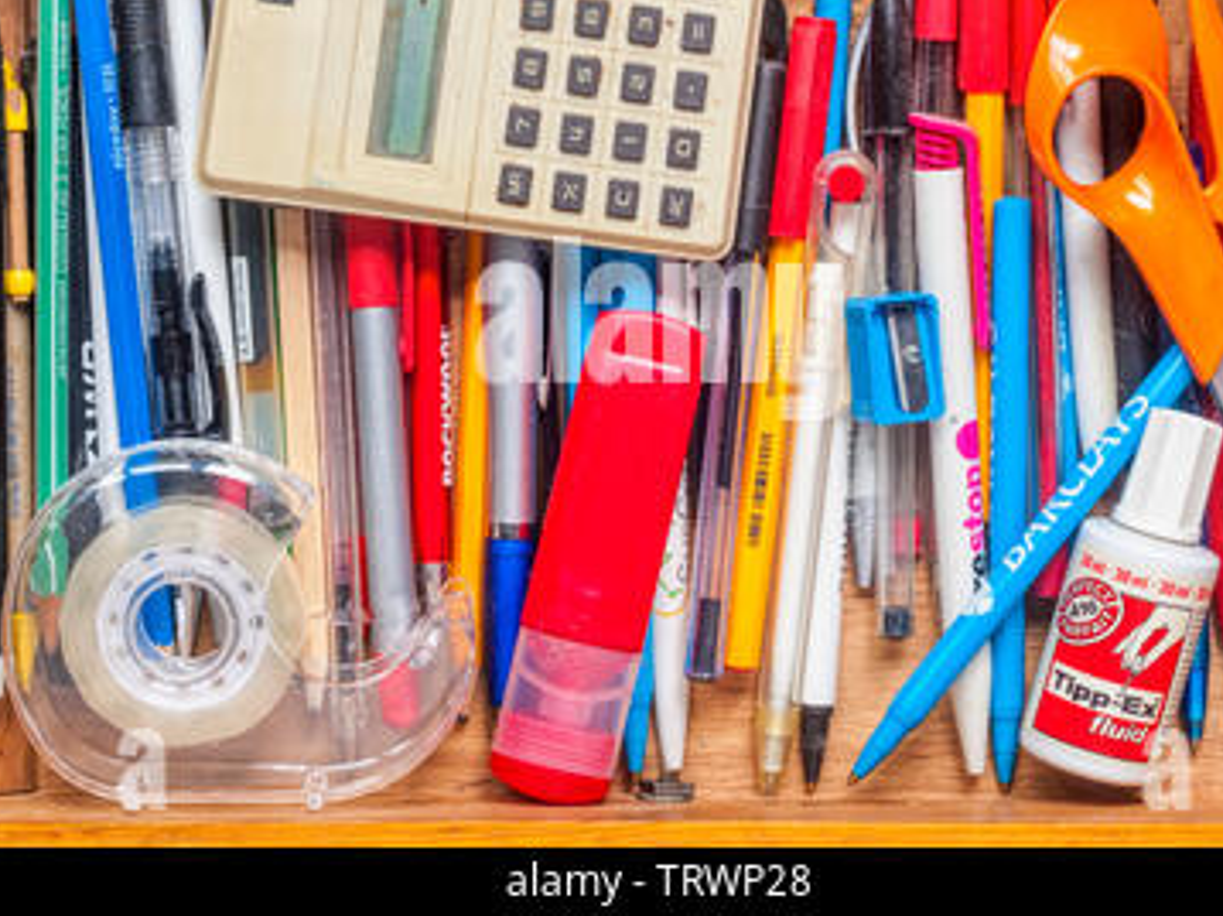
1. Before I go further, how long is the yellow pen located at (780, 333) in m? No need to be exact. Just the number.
0.15
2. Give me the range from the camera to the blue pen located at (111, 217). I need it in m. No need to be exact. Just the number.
0.57
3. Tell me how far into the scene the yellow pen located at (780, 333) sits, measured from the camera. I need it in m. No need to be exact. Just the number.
0.57
